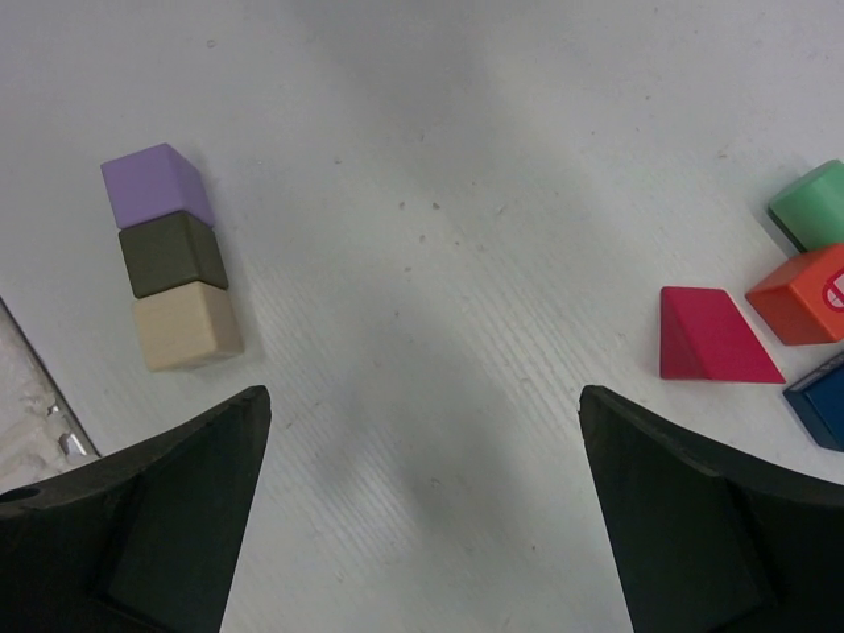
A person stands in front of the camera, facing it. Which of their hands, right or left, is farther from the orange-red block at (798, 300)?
Right
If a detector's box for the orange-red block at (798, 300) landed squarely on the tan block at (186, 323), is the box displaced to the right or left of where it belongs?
Left
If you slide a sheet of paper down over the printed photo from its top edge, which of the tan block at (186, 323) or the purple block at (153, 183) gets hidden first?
The purple block
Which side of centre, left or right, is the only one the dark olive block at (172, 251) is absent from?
Right
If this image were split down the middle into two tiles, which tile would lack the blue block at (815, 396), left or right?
Left
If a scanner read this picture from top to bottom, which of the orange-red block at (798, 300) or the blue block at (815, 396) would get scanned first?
The orange-red block
